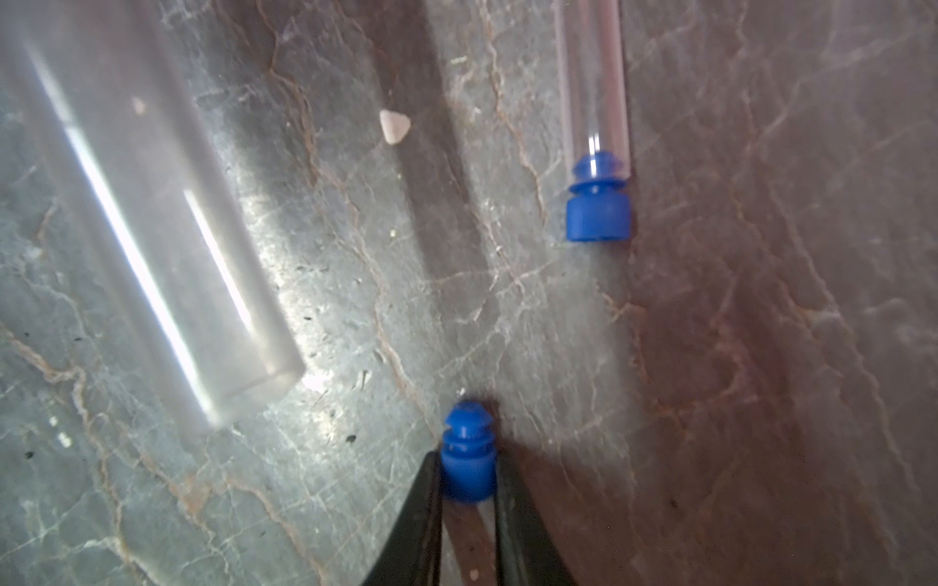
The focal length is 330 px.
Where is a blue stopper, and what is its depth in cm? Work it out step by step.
Pixel: (467, 452)
Endpoints: (440, 452), (495, 452)
Apparent size = 495 - 440 = 55 px
Physical size ~ 1.5 cm
Depth = focal length * physical size / apparent size = 330 * 1.5 / 55 = 9.0 cm
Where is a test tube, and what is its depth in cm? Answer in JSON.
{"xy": [597, 204], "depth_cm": 8.1}
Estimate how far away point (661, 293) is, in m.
0.10
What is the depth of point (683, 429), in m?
0.10
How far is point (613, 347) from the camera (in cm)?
9.7
